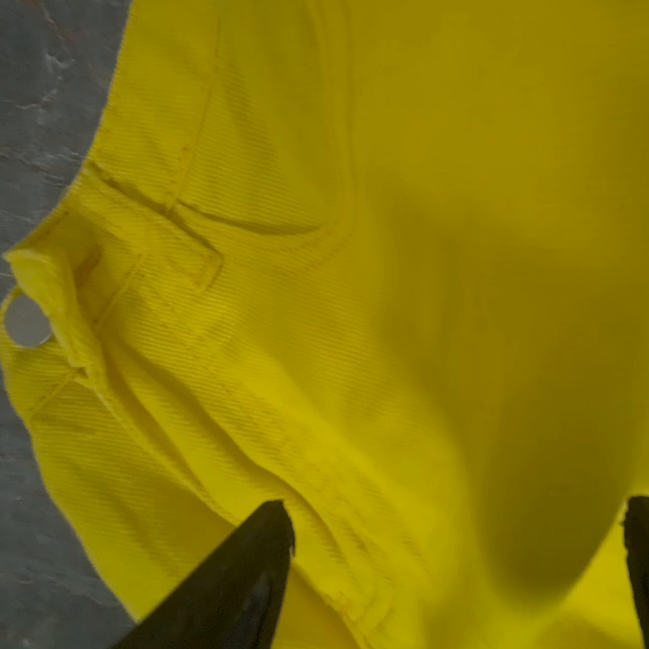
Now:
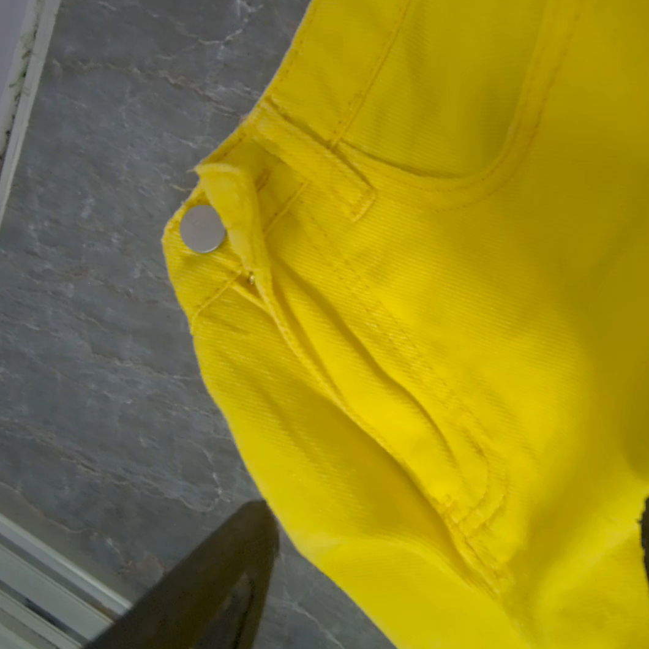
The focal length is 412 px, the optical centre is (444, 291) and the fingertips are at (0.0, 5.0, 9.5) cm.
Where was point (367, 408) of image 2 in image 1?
[236, 503]
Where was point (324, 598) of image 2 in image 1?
out of view
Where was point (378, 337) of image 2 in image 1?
[242, 421]
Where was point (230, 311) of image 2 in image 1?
[72, 409]
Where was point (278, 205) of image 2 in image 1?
[115, 283]
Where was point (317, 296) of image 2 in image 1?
[169, 381]
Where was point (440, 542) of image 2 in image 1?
[341, 646]
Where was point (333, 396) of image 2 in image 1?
[198, 493]
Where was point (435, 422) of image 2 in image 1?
[315, 512]
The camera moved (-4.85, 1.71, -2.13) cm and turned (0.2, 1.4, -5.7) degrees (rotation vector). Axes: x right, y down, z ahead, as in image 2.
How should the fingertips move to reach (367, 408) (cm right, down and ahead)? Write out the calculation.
Match in image 1: (236, 503)
Lens distortion: small
Without the rotation = (236, 503) rotated by (-0.2, -1.4, 5.7) degrees = (202, 485)
Shift in x = 202 - 367 = -165 px
Pixels from centre = 202 - 444 = -242 px
Depth = (focal length * move right - pixels from centre * move ahead) / shift = (412 * (-4.85) - (-242) * (-2.13)) / (-165) = (-1998.2 - 515.46) / (-165) = -2513.66 / (-165) = 15.2 cm
Right of the camera ≈ -2.9 cm
Down from the camera ≈ 4.0 cm
Offset = (right, down, depth) - fingertips = (-2.9, 4.0, 15.2) - (0.0, 5.0, 9.5) = (-2.9, -1.0, 5.7) cm
Between the fingers? no
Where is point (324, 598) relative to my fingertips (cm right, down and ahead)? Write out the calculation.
Match in image 1: out of view, so can't triangulate
Depth by eye ≈ 20.3 cm
Right of the camera ≈ -6.0 cm
Down from the camera ≈ 14.2 cm
Offset = (right, down, depth) - fingertips = (-6.0, 14.2, 20.3) - (0.0, 5.0, 9.5) = (-6.0, 9.2, 10.8) cm
Between the fingers? no
